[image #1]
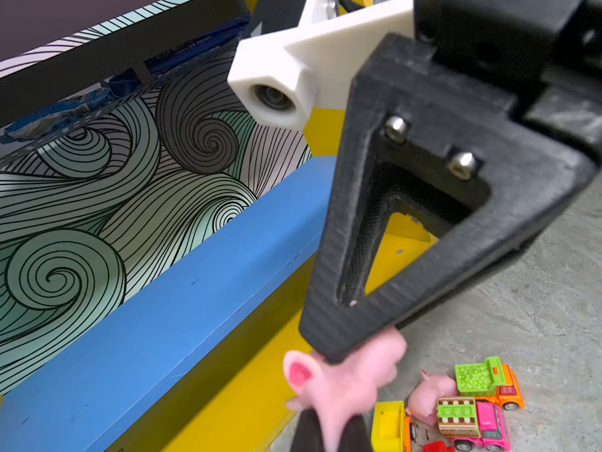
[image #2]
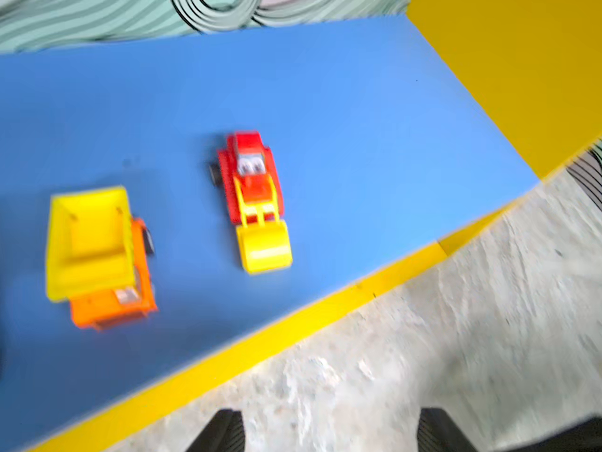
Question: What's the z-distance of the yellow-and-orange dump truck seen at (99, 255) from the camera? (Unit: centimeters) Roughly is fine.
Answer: Approx. 13 centimeters.

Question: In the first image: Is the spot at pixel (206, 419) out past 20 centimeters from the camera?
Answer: Yep.

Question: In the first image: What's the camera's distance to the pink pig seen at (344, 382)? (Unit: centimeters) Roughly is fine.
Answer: Approx. 9 centimeters.

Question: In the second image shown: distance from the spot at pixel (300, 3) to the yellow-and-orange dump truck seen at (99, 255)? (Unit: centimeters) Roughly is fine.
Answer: Approx. 45 centimeters.

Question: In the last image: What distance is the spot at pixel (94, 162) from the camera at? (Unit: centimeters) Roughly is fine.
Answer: Approx. 18 centimeters.

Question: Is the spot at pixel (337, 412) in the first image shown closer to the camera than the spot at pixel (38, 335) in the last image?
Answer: Yep.

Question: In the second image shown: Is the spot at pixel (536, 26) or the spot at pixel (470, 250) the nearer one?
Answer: The spot at pixel (536, 26).

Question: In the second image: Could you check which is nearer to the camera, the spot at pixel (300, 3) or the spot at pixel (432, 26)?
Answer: The spot at pixel (432, 26).

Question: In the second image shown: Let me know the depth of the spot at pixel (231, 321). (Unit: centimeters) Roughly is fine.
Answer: Approx. 15 centimeters.

